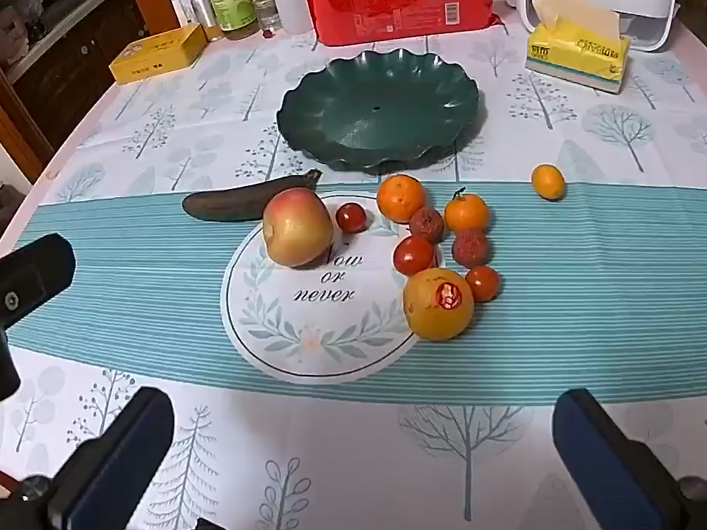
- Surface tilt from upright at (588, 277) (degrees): 90 deg
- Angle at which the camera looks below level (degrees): 53 deg
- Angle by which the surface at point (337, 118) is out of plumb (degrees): 89 deg
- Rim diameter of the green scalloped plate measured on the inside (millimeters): 216 millimeters
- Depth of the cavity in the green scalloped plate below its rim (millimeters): 17 millimeters
